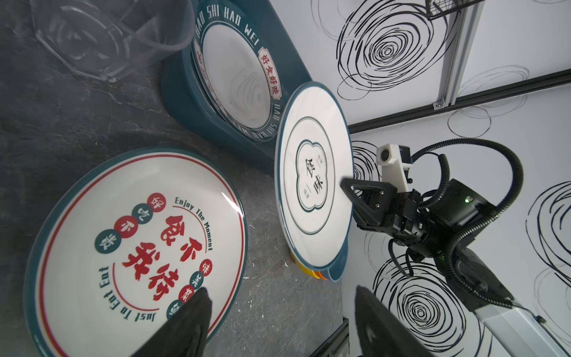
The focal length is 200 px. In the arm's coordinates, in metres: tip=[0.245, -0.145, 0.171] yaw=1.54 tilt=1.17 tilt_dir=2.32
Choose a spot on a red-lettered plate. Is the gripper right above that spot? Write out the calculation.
Red-lettered plate: at (139, 244)
Going straight down, the gripper lands at: (124, 269)
Error right in the image: about 0.008 m
Error up in the image: about 0.018 m
Image right, in the arm's axes = (cos(yaw), sin(yaw)) = (cos(1.54), sin(1.54)) = (0.031, 1.000)
Image up, in the arm's axes = (-sin(yaw), cos(yaw)) = (-1.000, 0.031)
Move = error right * image right + error up * image up = 0.008 * (0.031, 1.000) + 0.018 * (-1.000, 0.031) = (-0.018, 0.009) m
Target = tip + move = (0.245, -0.145) + (-0.018, 0.009) = (0.227, -0.136) m
Distance to move = sqrt((-0.018)^2 + 0.009^2) = 0.02012 m
Lined up (within 0.02 m)? 0.02012 >= 0.02, so no
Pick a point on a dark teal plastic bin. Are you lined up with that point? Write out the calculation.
Dark teal plastic bin: at (179, 89)
Going straight down, the gripper lands at: (124, 269)
Error right in the image: about 0.004 m
Error up in the image: about 0.153 m
Image right, in the arm's axes = (cos(yaw), sin(yaw)) = (cos(1.54), sin(1.54)) = (0.031, 1.000)
Image up, in the arm's axes = (-sin(yaw), cos(yaw)) = (-1.000, 0.031)
Move = error right * image right + error up * image up = 0.004 * (0.031, 1.000) + 0.153 * (-1.000, 0.031) = (-0.153, 0.009) m
Target = tip + move = (0.245, -0.145) + (-0.153, 0.009) = (0.092, -0.136) m
Distance to move = sqrt((-0.153)^2 + 0.009^2) = 0.153 m
Lined up (within 0.02 m)? 0.153 >= 0.02, so no
